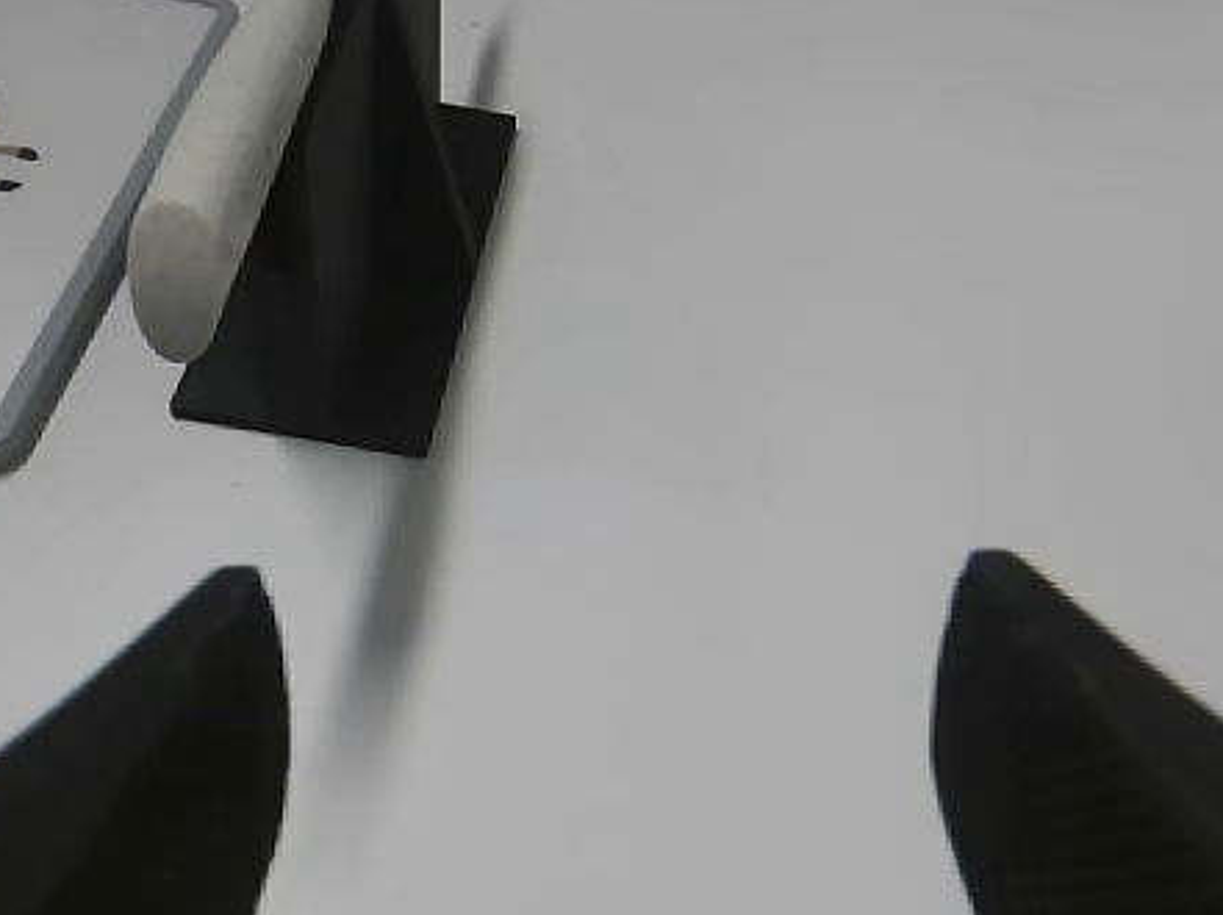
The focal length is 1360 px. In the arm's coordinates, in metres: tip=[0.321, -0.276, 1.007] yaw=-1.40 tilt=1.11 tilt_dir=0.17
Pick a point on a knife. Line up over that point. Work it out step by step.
Knife: at (234, 140)
Where the gripper would land: below the image
Error right in the image ≈ -0.075 m
Error up in the image ≈ 0.159 m
Image right, in the arm's axes = (cos(yaw), sin(yaw)) = (cos(-1.40), sin(-1.40)) = (0.170, -0.985)
Image up, in the arm's axes = (-sin(yaw), cos(yaw)) = (0.985, 0.170)
Move = error right × image right + error up × image up = -0.075 × (0.170, -0.985) + 0.159 × (0.985, 0.170) = (0.144, 0.101) m
Target = tip + move = (0.321, -0.276) + (0.144, 0.101) = (0.465, -0.175) m
Distance to move = √(0.144² + 0.101²) = 0.176 m
Lined up already (within 0.02 m)? 0.176 ≥ 0.02, so no
